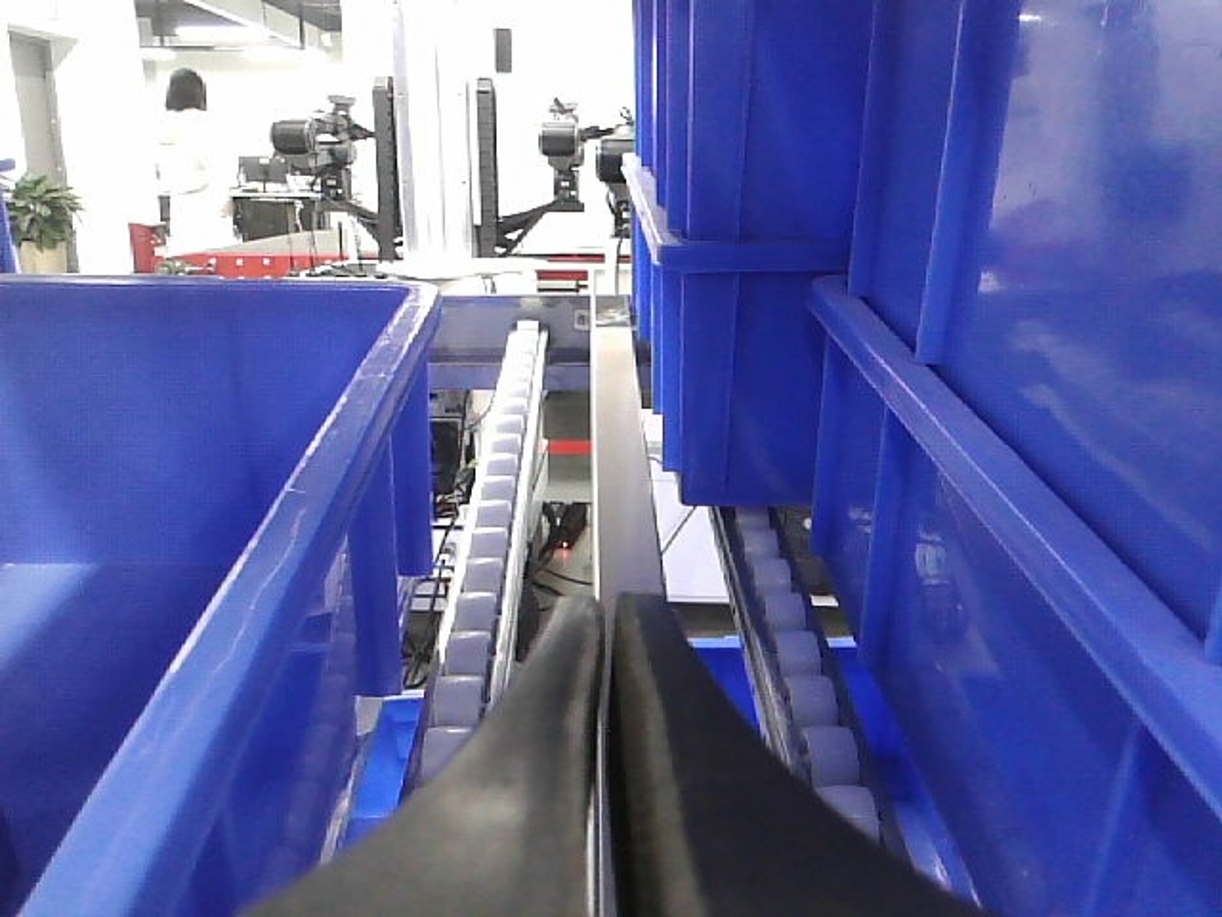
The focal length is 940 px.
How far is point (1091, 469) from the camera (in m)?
0.27
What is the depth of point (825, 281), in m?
0.51
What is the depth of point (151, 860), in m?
0.16
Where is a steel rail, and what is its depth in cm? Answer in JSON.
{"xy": [615, 478], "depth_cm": 61.9}
